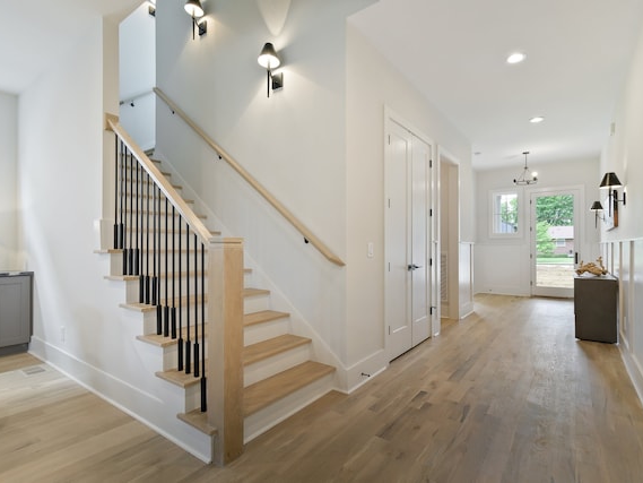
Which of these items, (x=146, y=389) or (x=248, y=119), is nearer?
(x=146, y=389)

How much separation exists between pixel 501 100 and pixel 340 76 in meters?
2.59

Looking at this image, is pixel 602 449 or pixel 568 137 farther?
pixel 568 137

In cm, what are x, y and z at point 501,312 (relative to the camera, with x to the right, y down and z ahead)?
(299, 118, 571)

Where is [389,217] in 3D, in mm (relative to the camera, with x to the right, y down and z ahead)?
(646, -225, 3281)

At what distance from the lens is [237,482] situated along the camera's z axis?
171 centimetres

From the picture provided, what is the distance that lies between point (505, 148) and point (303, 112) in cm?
502

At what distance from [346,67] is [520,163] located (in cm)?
639

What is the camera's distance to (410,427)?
218cm

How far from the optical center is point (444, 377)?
2.97m

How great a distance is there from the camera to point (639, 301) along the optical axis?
8.95 feet

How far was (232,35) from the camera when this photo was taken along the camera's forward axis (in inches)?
141

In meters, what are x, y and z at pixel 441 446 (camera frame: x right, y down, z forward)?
(0.69, 1.17, 1.98)

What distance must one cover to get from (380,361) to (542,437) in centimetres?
134

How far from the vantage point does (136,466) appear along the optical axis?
6.08ft

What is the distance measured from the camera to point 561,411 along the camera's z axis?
236cm

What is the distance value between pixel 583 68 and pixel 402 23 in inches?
83.0

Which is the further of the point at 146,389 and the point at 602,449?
the point at 146,389

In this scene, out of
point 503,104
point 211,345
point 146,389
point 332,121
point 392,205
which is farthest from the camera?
point 503,104

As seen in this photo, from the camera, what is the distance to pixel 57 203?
3.36 metres

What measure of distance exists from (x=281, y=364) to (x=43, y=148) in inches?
128

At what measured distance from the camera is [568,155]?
686cm

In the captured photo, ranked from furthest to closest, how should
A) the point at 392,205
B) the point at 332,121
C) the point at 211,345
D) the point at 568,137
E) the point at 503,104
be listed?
the point at 568,137 > the point at 503,104 > the point at 392,205 > the point at 332,121 > the point at 211,345
